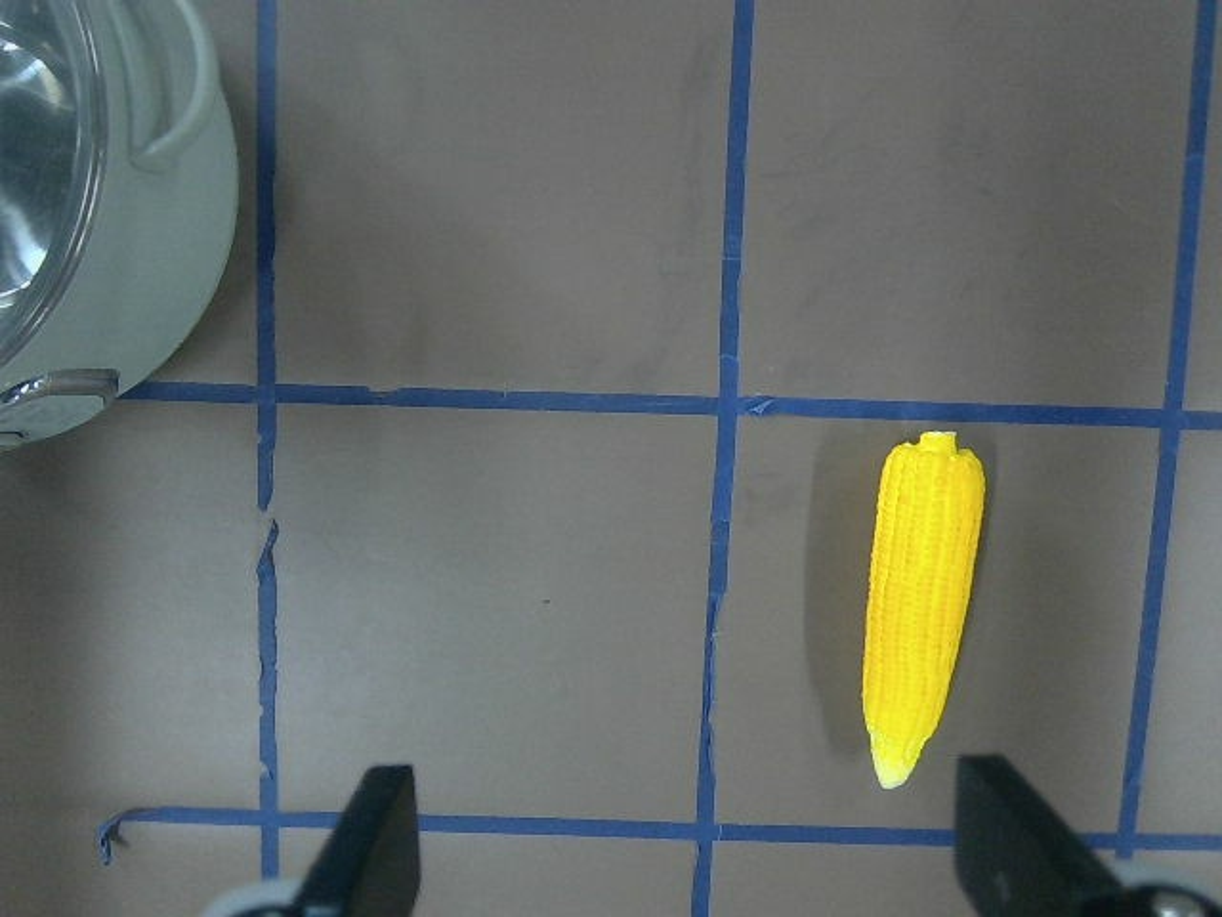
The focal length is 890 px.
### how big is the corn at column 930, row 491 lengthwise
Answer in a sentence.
The estimate for the length of the corn at column 930, row 491 is 185 millimeters.

